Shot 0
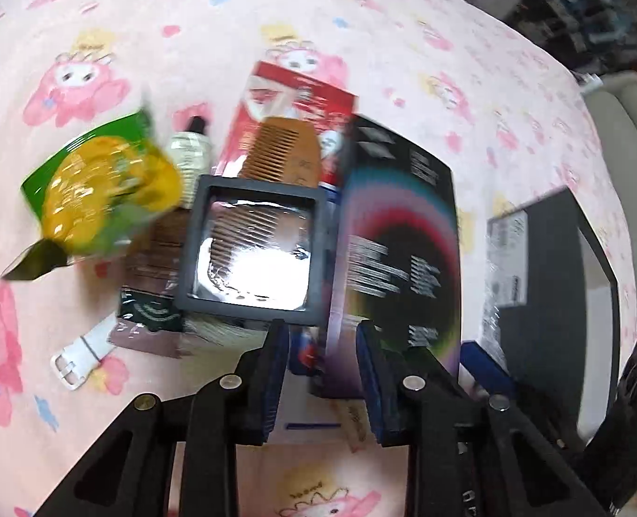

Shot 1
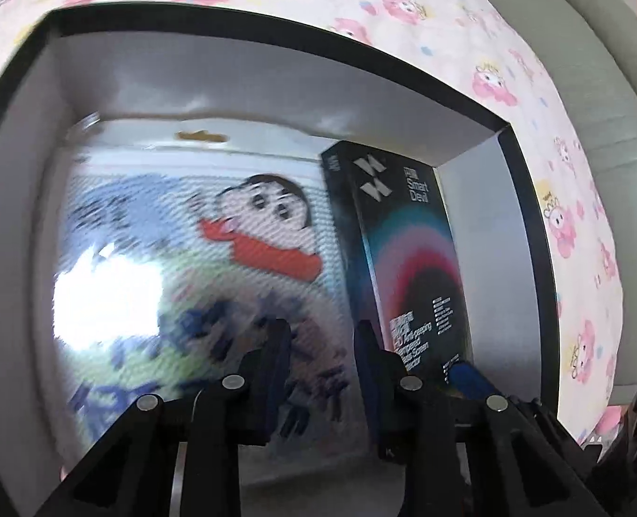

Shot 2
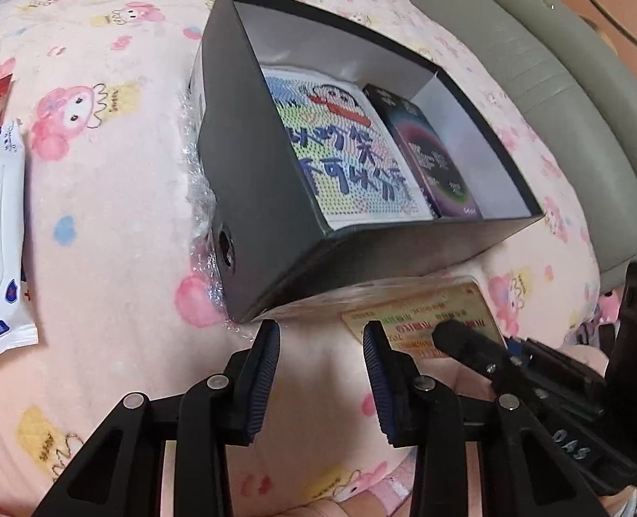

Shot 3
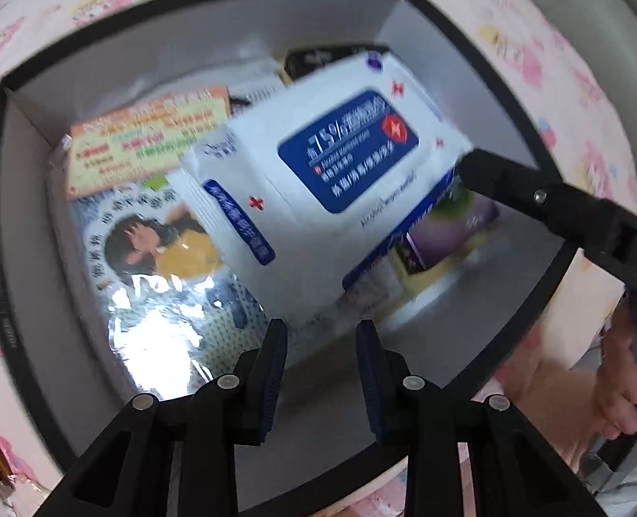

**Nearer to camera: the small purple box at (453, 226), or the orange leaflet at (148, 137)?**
the orange leaflet

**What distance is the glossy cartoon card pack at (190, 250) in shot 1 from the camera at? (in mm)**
about 119 mm

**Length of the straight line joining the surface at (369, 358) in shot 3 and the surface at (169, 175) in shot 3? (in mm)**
about 127 mm

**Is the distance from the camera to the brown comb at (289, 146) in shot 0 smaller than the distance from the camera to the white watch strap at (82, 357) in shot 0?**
nope

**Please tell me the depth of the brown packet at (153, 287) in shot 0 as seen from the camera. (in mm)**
about 126 mm

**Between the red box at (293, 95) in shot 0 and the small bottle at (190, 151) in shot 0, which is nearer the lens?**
the small bottle

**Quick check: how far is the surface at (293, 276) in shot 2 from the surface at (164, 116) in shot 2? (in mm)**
about 192 mm

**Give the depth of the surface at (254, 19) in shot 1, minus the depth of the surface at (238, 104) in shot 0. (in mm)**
-84 mm

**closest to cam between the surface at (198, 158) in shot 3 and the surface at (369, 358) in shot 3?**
the surface at (369, 358) in shot 3

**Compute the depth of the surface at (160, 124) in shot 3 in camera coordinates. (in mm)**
about 133 mm

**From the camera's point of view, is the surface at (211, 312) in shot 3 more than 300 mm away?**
nope

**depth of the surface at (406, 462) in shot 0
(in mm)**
about 172 mm

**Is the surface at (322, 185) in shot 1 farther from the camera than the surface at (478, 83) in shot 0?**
nope

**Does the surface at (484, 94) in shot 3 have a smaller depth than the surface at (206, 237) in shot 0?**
nope

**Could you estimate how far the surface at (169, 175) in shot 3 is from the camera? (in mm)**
about 130 mm

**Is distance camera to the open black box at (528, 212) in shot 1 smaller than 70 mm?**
nope

